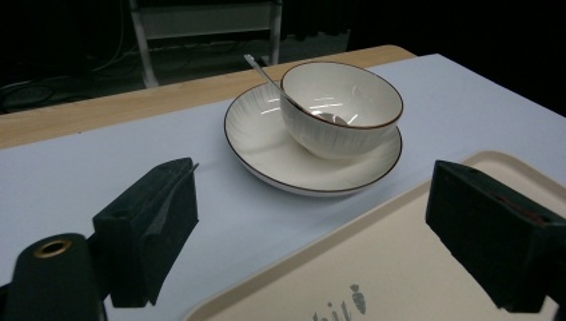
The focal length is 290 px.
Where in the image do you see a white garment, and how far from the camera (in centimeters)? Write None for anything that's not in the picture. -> None
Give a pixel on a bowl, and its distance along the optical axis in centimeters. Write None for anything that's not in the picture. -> <341, 106>, 32 cm
